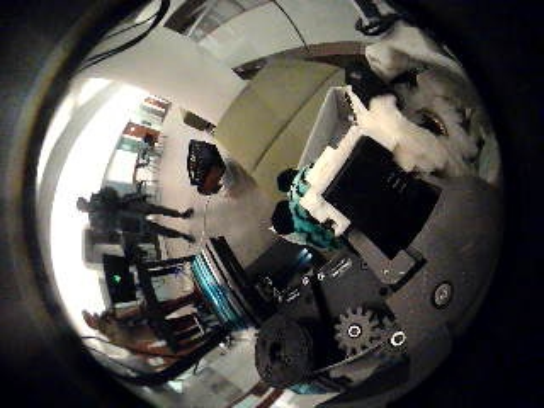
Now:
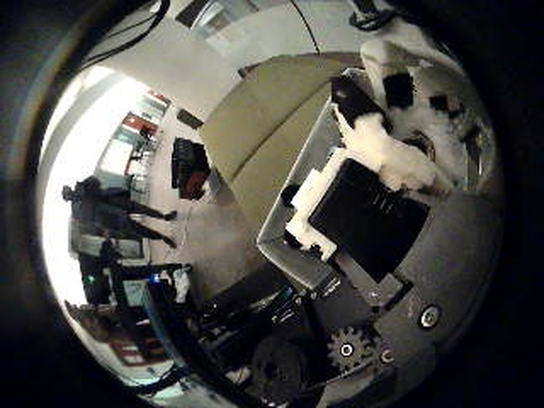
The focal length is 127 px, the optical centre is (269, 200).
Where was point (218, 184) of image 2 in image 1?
[232, 181]
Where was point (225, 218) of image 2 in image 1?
[241, 210]
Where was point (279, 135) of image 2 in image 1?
[288, 133]
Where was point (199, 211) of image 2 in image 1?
[215, 207]
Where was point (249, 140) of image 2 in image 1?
[264, 138]
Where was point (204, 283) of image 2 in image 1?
hidden
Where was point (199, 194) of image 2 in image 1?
[215, 191]
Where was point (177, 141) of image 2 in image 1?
[193, 143]
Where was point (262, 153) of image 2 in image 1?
[276, 148]
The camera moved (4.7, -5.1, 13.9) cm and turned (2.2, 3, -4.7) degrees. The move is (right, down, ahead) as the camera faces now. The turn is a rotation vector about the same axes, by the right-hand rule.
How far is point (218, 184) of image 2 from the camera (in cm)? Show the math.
In image 1: (232, 181)
Lens distortion: small
Without the rotation = (232, 181) rotated by (-2.2, -3, 4.7) degrees = (226, 182)
Parallax in x = 226 - 218 = 8 px, too small to triangulate
Depth ≈ 118.3 cm
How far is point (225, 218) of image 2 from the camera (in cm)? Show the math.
In image 1: (241, 210)
Lens distortion: small
Without the rotation = (241, 210) rotated by (-2.2, -3, 4.7) degrees = (233, 212)
Parallax in x = 233 - 225 = 8 px, too small to triangulate
Depth ≈ 107.0 cm
